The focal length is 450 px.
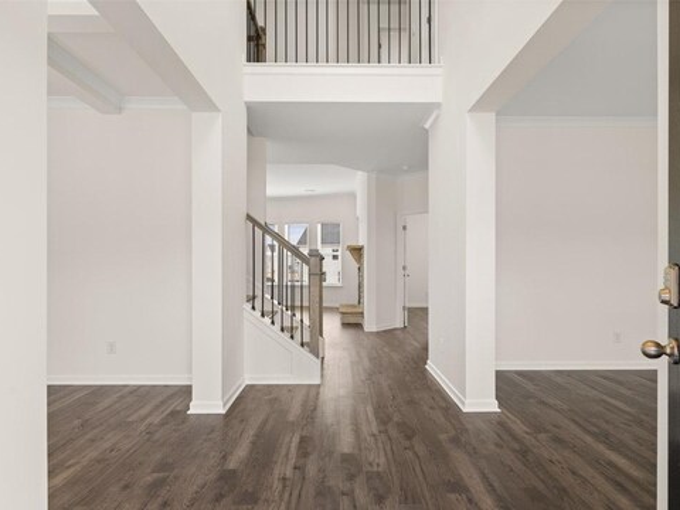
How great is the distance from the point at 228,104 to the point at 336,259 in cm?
788

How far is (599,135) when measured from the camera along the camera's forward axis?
4989 mm

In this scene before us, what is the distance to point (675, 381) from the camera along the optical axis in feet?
3.92

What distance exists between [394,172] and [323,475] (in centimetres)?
616

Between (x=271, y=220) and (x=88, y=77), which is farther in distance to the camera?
(x=271, y=220)

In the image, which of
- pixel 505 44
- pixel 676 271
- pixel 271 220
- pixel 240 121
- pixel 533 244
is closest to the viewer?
pixel 676 271

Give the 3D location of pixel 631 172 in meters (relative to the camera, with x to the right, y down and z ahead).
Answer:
(3.25, -0.92, 5.01)

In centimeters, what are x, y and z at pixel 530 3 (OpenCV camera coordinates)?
(100, -133, 237)

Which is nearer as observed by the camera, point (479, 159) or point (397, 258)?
point (479, 159)

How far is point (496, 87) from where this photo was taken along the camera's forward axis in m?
3.08

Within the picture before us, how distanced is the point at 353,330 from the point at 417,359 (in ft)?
7.78

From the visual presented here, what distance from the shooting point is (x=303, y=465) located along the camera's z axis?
266 cm

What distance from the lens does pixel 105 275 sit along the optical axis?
4.47 meters

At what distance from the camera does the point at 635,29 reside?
2.96 m

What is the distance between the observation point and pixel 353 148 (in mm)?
6124

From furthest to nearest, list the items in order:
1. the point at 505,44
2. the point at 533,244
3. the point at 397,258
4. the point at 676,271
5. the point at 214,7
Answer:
the point at 397,258 > the point at 533,244 > the point at 214,7 > the point at 505,44 > the point at 676,271

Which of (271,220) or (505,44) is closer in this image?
(505,44)

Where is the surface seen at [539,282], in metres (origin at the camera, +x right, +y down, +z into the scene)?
(2.24, 0.31, 5.05)

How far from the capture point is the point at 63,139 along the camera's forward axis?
4.51 metres

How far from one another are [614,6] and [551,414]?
9.46 ft

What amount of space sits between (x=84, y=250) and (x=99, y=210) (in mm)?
421

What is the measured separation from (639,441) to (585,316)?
7.32ft

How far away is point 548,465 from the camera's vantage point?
2654mm
